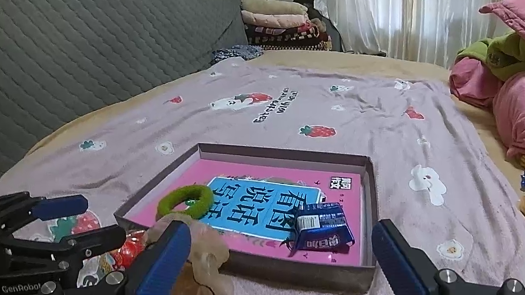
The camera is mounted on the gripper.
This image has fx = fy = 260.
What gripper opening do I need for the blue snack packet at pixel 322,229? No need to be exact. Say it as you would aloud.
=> Fifty-seven millimetres.
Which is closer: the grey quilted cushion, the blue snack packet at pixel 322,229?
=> The blue snack packet.
